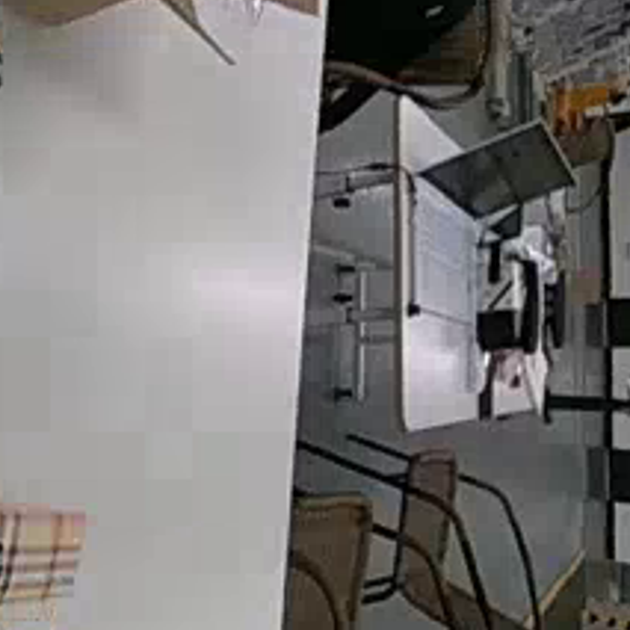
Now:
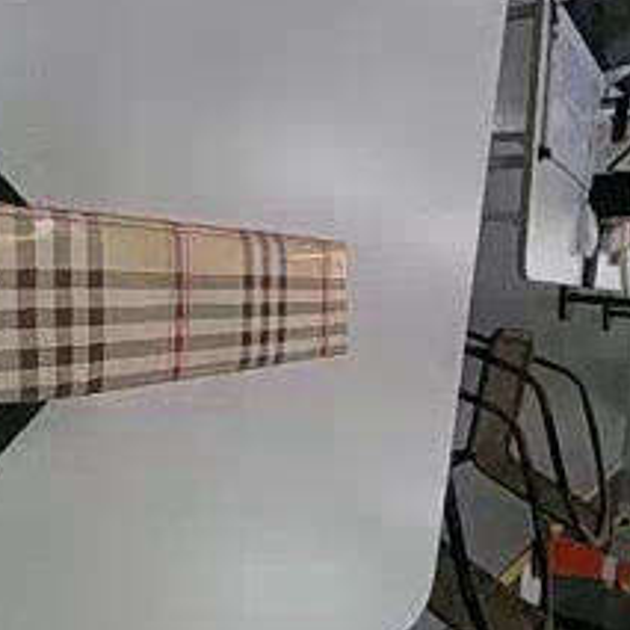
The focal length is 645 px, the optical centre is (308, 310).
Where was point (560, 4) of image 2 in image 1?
[417, 175]
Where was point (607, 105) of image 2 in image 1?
[483, 248]
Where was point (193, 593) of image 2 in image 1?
out of view
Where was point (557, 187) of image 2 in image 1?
[437, 333]
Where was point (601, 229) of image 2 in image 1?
[493, 360]
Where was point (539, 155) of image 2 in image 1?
[409, 311]
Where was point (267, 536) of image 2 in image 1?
out of view
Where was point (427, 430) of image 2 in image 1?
out of view
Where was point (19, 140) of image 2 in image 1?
out of view
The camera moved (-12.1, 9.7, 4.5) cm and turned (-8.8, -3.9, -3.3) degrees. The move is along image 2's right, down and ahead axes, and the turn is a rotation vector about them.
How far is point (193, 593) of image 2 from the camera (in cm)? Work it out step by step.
Match in image 1: out of view, so can't triangulate
Depth by eye: about 30.2 cm
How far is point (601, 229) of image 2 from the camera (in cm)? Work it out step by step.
Match in image 1: (493, 360)
Lens distortion: small
Corrected for the turn = (493, 360) rotated by (8.8, 3.9, 3.3) degrees = (541, 273)
Shift in x = 541 - 601 = -60 px
Pixels from centre = 541 - 308 = 233 px
Depth = (focal length * move right - pixels from centre * move ahead) / shift = (645 * (-12.1) - 233 * 4.5) / (-60) = (-7804.5 - 1048.5) / (-60) = -8853 / (-60) = 147.6 cm
